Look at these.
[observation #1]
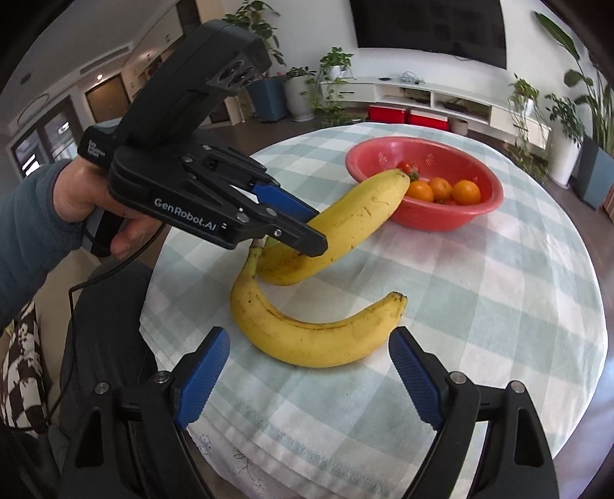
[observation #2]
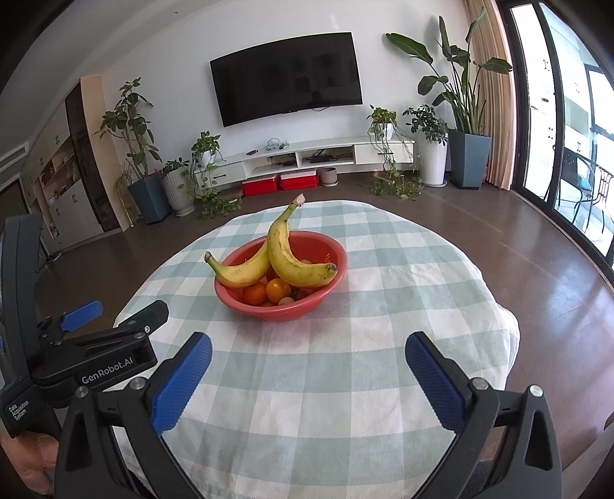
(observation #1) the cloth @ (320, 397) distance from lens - 0.15 m.
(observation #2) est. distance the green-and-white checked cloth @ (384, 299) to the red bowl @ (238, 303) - 0.20 m.
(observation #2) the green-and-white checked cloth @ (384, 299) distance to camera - 0.33 m.
